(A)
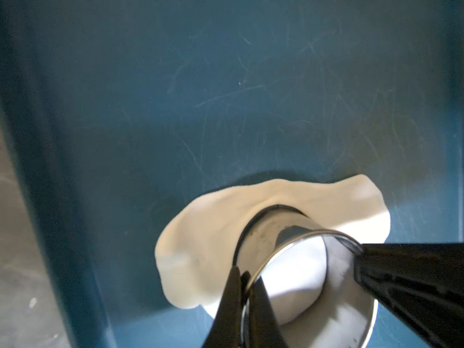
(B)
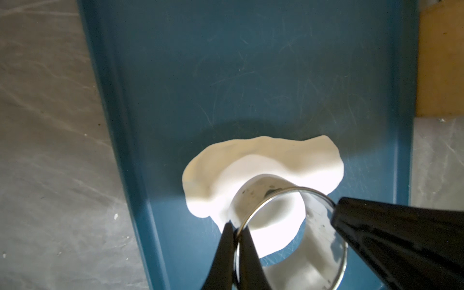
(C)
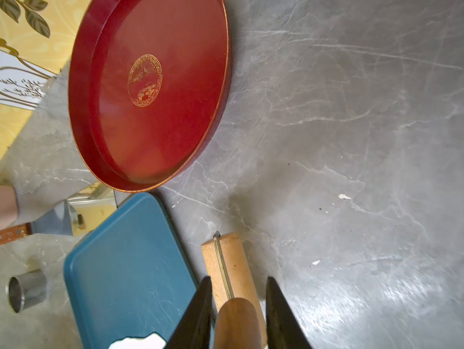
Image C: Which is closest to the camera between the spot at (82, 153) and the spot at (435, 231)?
spot at (435, 231)
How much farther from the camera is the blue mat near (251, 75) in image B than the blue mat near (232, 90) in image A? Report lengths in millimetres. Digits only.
23
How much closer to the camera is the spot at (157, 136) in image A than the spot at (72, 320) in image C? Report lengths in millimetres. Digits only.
276
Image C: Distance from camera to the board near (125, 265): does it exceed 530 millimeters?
No.
